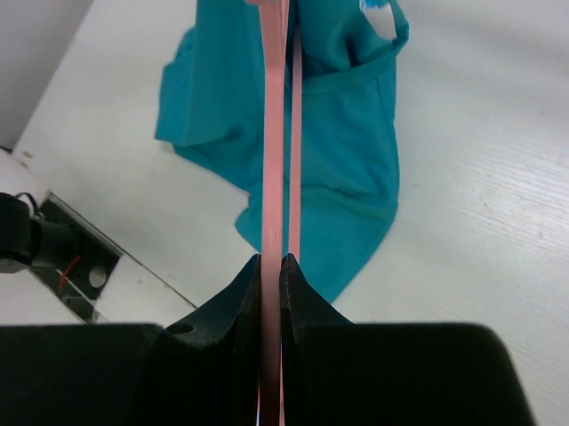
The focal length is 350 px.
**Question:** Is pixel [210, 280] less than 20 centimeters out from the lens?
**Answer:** no

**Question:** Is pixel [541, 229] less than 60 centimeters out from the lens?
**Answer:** yes

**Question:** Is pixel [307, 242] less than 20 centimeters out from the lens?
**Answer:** no

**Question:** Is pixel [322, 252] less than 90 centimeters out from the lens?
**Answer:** yes

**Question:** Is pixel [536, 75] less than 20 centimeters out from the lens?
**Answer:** no

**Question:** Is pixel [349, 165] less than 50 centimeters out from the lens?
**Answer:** yes

